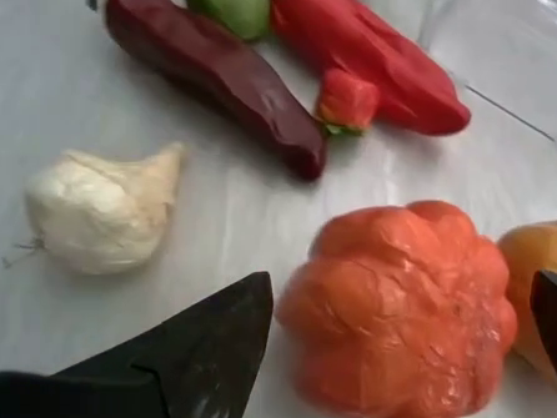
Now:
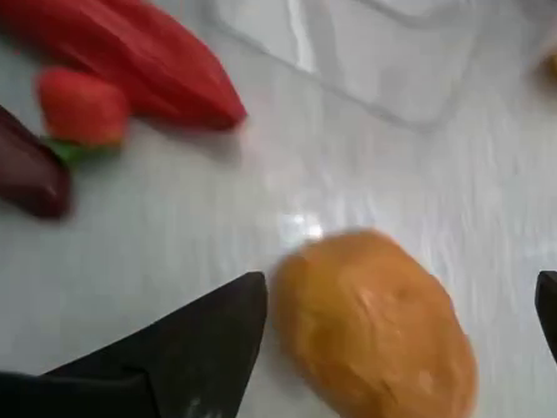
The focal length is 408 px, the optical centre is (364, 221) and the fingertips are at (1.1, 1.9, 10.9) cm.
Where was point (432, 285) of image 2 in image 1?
out of view
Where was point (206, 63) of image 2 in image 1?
[443, 80]
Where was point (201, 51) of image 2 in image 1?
[439, 72]
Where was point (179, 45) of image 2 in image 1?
[421, 66]
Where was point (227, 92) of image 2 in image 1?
[458, 102]
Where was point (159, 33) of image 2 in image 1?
[406, 55]
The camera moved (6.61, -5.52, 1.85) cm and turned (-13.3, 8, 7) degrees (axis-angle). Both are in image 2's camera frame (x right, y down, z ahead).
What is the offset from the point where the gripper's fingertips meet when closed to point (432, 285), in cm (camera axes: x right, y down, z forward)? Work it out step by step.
In image 1: out of view, so can't triangulate
Estimated depth ≈ 14.8 cm
Right of the camera = (x − centre x) × depth ÷ focal length = (432 − 364) × 14.8 ÷ 408 = 2.5 cm
Down from the camera = (y − centre y) × depth ÷ focal length = (285 − 221) × 14.8 ÷ 408 = 2.3 cm
From the fingertips = (right, down, depth) − fingertips = (2.5, 2.3, 14.8) − (1.1, 1.9, 10.9) = (1.4, 0.4, 3.9) cm
Would the fingertips close on that exact spot? no
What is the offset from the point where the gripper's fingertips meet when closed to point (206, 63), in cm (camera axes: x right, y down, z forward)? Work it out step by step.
In image 1: (443, 80)
Lens distortion: small
Corrected for the turn = (443, 80) rotated by (13.3, -8, -7) degrees = (365, -41)
Disparity in x = 365 − 206 = 159 px
Pixels from centre = 365 − 364 = 1 px
Depth = (focal length × move right − pixels from centre × move ahead) ÷ disparity = (408 × 6.61 − 1 × 1.85) ÷ 159 = (2696.88 − 1.85) ÷ 159 = 2695.03 ÷ 159 = 16.9 cm
Right of the camera = (x − centre x) × depth ÷ focal length = (206 − 364) × 16.9 ÷ 408 = -6.5 cm
Down from the camera = (y − centre y) × depth ÷ focal length = (63 − 221) × 16.9 ÷ 408 = -6.5 cm
From the fingertips = (right, down, depth) − fingertips = (-6.5, -6.5, 16.9) − (1.1, 1.9, 10.9) = (-7.6, -8.4, 6.0) cm
Would the fingertips close on that exact spot? no
